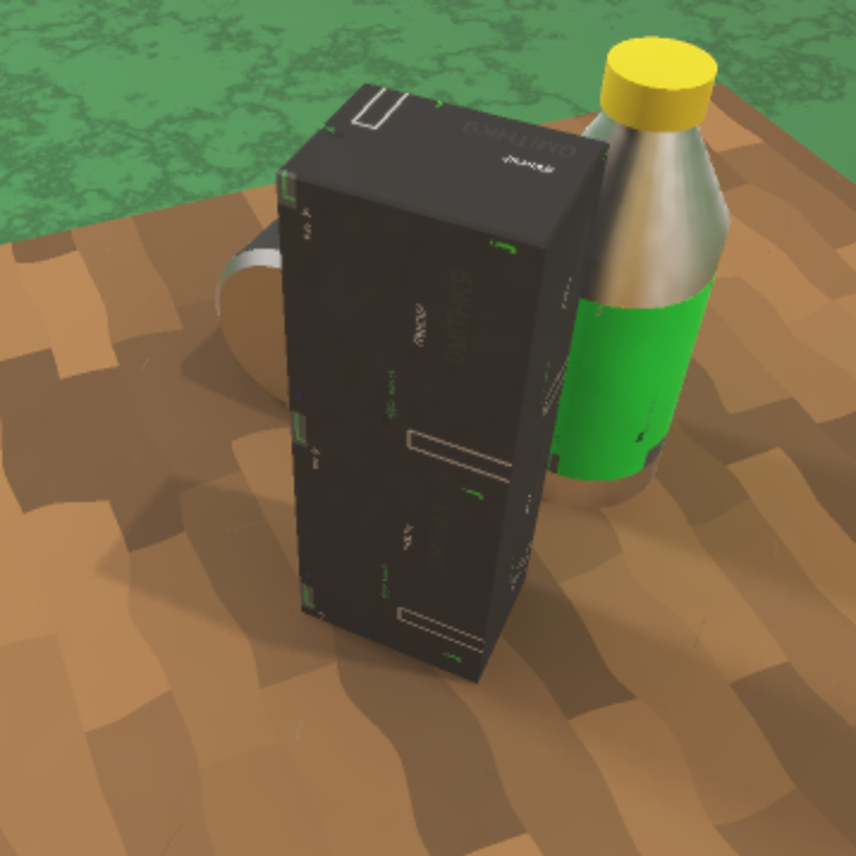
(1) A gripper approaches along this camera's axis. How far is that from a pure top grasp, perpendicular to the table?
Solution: about 44 deg
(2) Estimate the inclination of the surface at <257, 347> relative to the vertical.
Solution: about 0 deg
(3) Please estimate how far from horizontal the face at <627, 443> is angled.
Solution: about 90 deg
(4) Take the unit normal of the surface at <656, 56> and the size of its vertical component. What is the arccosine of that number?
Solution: about 0 deg
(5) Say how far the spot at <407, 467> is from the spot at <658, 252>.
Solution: about 10 cm
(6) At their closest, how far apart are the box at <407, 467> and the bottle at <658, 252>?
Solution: about 4 cm
